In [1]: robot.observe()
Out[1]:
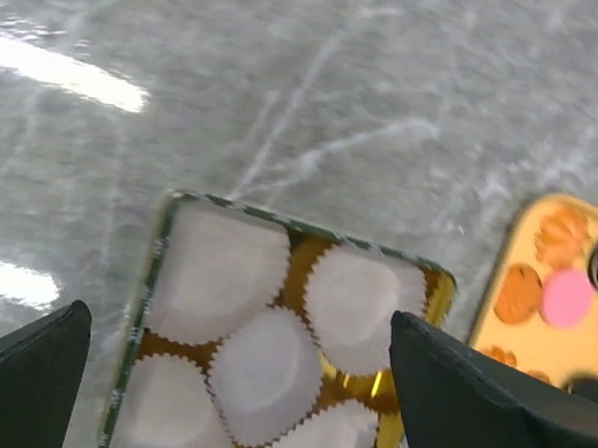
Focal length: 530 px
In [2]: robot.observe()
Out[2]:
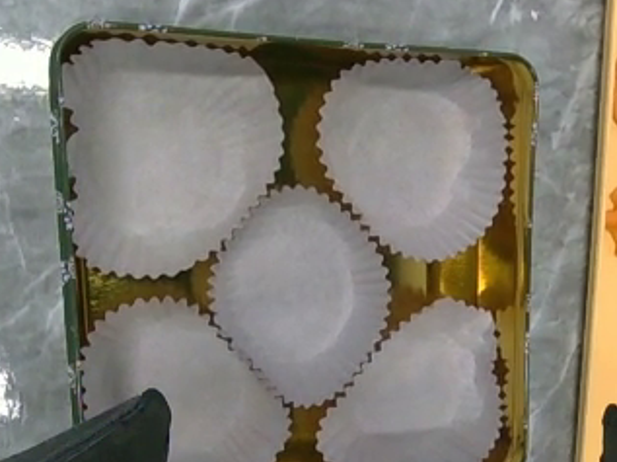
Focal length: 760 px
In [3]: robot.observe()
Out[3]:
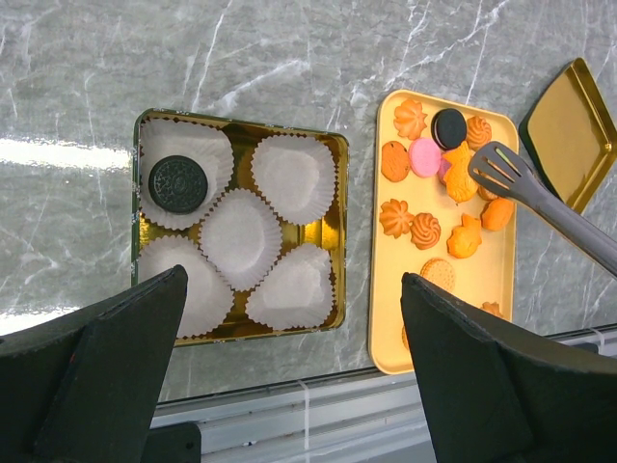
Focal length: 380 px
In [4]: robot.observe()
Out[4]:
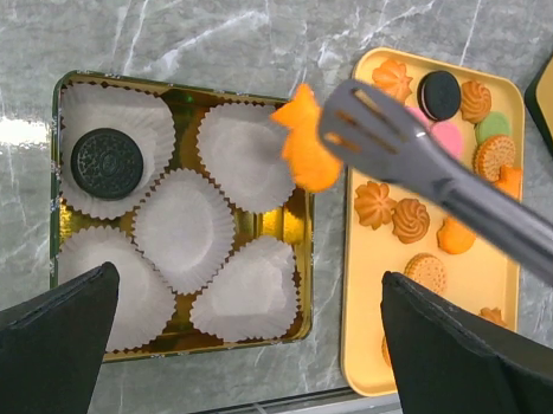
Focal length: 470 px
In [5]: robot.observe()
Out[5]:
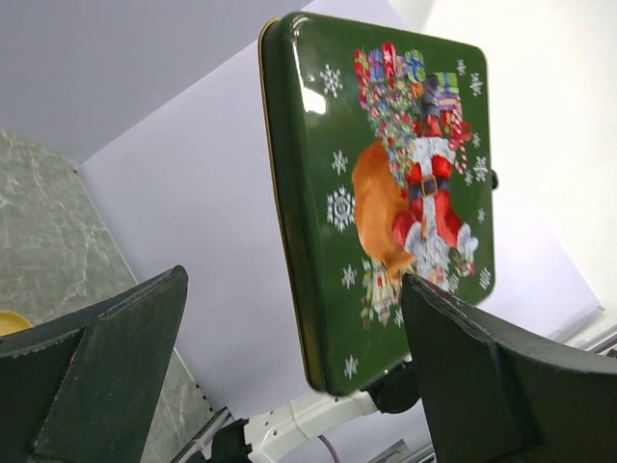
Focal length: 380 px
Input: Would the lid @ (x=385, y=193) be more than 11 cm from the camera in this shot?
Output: yes
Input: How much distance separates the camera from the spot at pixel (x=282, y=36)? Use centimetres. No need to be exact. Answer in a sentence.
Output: The distance from the camera to the spot at pixel (x=282, y=36) is 15 cm.
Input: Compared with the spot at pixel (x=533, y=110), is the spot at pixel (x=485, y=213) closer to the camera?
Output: yes
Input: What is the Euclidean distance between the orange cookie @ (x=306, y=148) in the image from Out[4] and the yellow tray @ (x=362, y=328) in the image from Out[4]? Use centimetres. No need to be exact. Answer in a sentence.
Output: Measured point to point, the orange cookie @ (x=306, y=148) in the image from Out[4] and the yellow tray @ (x=362, y=328) in the image from Out[4] are 20 cm apart.
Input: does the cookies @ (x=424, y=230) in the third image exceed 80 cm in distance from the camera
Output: no
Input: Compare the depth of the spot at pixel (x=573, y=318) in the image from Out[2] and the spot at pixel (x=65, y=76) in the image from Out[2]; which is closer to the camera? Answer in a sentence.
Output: In the comparison between the spot at pixel (x=573, y=318) in the image from Out[2] and the spot at pixel (x=65, y=76) in the image from Out[2], the closer to the camera is the spot at pixel (x=65, y=76) in the image from Out[2].
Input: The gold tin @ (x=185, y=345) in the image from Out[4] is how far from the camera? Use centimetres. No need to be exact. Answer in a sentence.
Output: Looking through the camera, the gold tin @ (x=185, y=345) in the image from Out[4] is about 31 cm away.
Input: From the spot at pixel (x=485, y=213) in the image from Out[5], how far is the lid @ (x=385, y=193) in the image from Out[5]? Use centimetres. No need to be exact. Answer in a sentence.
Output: The straight-line distance between the spot at pixel (x=485, y=213) in the image from Out[5] and the lid @ (x=385, y=193) in the image from Out[5] is 11 cm.
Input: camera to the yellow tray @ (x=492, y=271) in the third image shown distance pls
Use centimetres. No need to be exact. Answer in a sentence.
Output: The camera is separated from the yellow tray @ (x=492, y=271) in the third image shown by 48 cm.
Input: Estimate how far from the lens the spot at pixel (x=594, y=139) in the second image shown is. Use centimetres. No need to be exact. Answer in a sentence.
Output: Looking through the camera, the spot at pixel (x=594, y=139) in the second image shown is about 36 cm away.
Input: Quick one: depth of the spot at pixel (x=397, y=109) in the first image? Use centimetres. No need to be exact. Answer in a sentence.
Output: The depth at the spot at pixel (x=397, y=109) in the first image is 34 cm.
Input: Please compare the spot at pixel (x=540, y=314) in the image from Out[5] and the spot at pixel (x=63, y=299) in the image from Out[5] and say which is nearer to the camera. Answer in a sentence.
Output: When the spot at pixel (x=540, y=314) in the image from Out[5] and the spot at pixel (x=63, y=299) in the image from Out[5] are compared by distance to the camera, the closer is the spot at pixel (x=63, y=299) in the image from Out[5].
